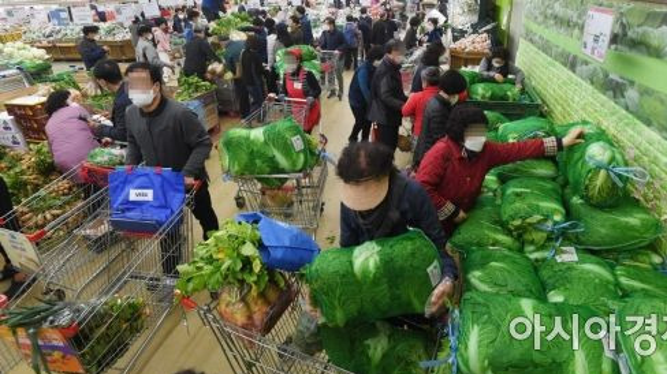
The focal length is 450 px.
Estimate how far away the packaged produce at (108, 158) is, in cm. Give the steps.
Opposite edges: (87, 157), (125, 157)
Actual span: about 34.1 cm
Apparent span = 125 - 87 = 38 px
Distance = focal length * actual span / apparent span = 450 * 34.1 / 38 = 403.8 cm
